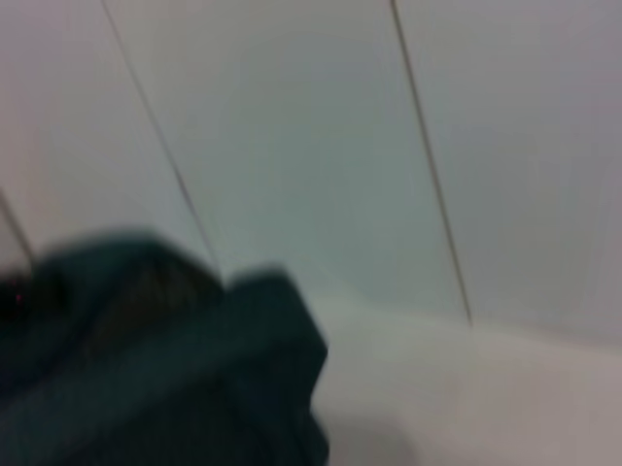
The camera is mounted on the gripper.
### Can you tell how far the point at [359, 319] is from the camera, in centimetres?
57.2 centimetres

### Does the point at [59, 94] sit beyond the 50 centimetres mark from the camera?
yes

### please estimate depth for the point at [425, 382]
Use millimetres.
463 millimetres

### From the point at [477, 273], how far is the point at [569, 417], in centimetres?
13.9 centimetres

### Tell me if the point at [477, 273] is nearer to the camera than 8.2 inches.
no

